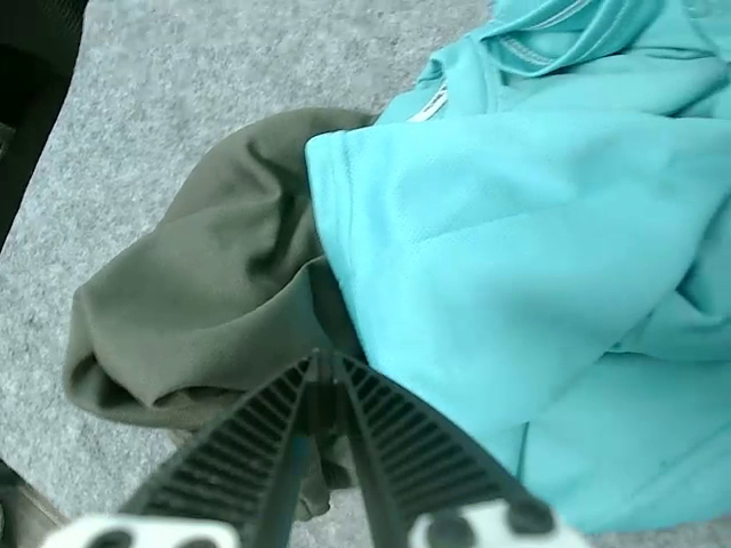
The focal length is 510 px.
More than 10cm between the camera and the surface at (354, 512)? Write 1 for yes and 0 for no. 1
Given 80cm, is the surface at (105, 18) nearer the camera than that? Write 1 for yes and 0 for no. 1
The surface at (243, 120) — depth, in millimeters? 283
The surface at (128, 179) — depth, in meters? 0.307
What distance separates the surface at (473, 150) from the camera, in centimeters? 18.9
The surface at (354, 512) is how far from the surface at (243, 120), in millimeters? 207
